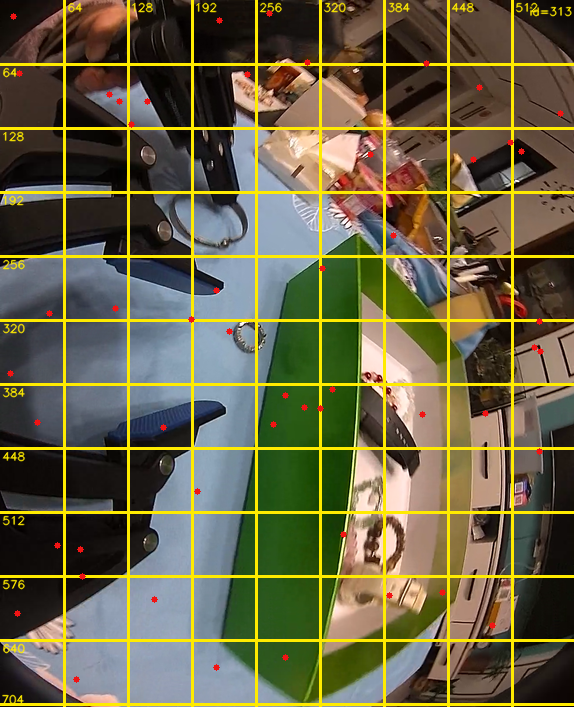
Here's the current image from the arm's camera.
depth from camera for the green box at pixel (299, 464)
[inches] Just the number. 4.6
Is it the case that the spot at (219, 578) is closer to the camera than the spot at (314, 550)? no
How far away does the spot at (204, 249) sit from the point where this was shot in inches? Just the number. 6.8
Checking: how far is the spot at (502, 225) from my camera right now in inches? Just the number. 72.9
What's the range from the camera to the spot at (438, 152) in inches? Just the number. 96.2
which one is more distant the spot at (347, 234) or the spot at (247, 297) spot at (347, 234)
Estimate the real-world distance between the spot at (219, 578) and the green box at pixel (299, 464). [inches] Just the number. 3.4
